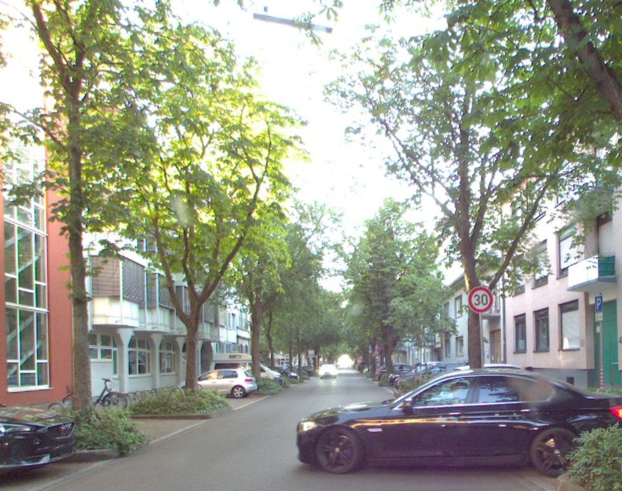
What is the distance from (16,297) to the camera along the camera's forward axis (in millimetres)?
20981

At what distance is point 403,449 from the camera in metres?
7.22

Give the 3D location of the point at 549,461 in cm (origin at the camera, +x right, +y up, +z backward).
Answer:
(316, -277, -661)

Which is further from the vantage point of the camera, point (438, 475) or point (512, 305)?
point (512, 305)

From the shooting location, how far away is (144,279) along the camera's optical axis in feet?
93.4

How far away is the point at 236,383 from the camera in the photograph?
28.5m

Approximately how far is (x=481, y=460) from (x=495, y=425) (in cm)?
51

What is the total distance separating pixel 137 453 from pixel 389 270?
2571cm

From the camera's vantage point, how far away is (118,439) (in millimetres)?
10563

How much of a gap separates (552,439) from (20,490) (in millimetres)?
7234

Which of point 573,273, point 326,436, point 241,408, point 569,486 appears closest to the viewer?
point 569,486

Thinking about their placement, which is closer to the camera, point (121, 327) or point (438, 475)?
point (438, 475)

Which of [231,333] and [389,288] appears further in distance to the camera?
[231,333]

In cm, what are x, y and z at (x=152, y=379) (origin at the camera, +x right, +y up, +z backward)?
(-880, -764, -3279)

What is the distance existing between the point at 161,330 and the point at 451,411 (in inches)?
1007

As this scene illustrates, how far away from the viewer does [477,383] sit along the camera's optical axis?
8.40 metres

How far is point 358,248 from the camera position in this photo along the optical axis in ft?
104

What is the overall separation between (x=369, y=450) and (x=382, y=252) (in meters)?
29.0

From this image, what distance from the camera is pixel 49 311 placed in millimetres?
22695

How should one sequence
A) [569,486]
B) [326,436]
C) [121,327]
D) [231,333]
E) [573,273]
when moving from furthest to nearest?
[231,333] → [121,327] → [573,273] → [326,436] → [569,486]

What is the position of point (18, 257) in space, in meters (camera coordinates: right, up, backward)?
(-10.17, -0.67, -22.23)

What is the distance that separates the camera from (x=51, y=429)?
877 cm

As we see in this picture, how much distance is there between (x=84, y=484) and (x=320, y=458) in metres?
3.27
